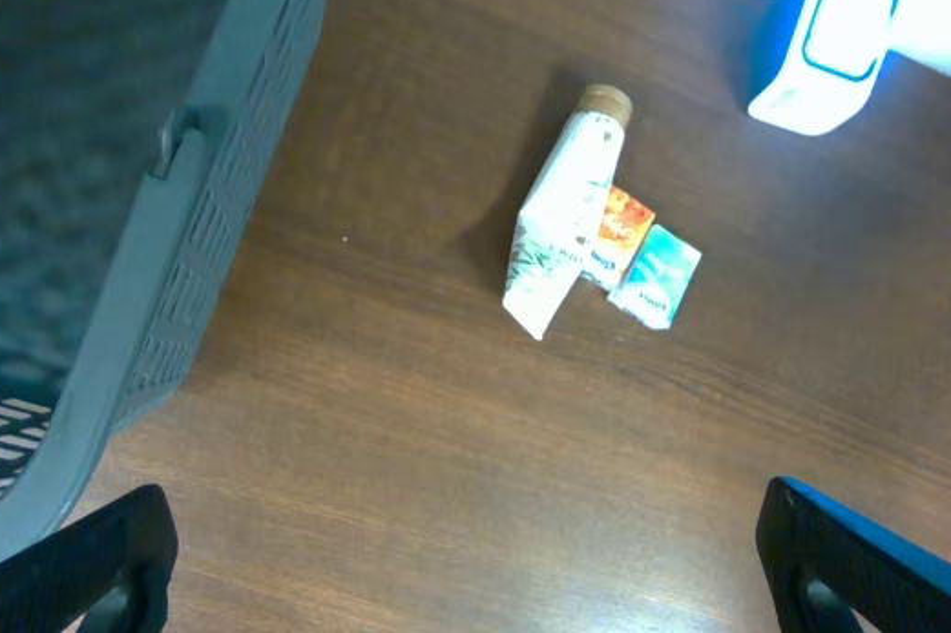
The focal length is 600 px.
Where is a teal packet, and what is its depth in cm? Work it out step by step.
Location: (648, 292)
Edge pixels: (636, 317), (683, 241)
Size in pixels = sqrt((683 - 636)^2 + (317 - 241)^2) = 89 px
Actual size ≈ 7.7 cm
Depth = focal length * actual size / size in pixels = 600 * 7.7 / 89 = 51.9 cm
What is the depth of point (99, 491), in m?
0.41
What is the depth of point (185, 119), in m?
0.22
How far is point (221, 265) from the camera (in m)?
0.40
